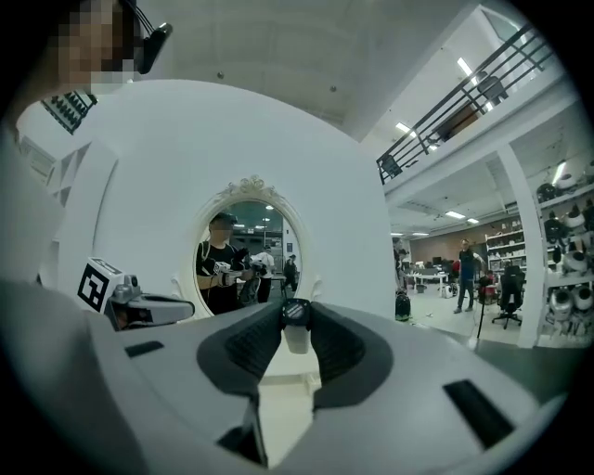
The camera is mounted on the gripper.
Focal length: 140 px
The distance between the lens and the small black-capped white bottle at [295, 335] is 0.3 feet.
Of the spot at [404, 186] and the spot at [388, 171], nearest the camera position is the spot at [404, 186].
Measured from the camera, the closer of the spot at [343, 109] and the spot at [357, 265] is the spot at [357, 265].
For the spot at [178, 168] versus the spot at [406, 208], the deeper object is the spot at [406, 208].
